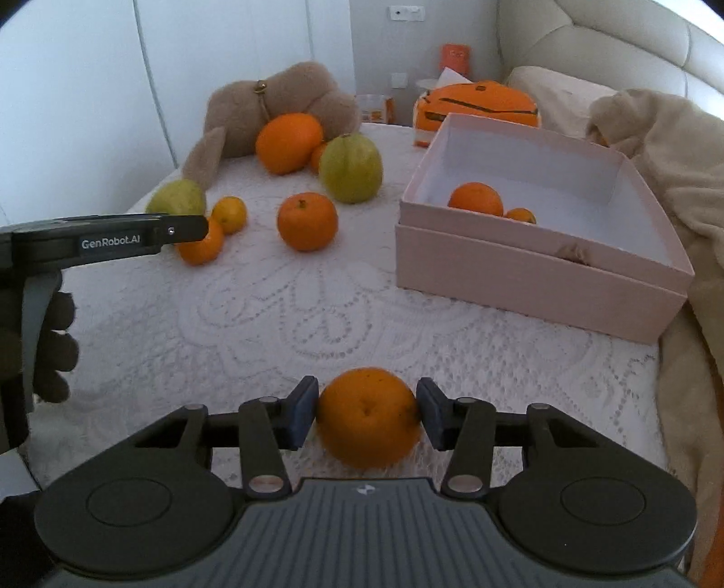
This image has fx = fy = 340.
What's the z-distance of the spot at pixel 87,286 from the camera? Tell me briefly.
25.5 centimeters or so.
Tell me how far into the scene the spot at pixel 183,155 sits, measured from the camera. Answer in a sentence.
The camera is 64.9 centimeters from the spot at pixel 183,155.
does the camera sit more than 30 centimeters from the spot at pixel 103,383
no
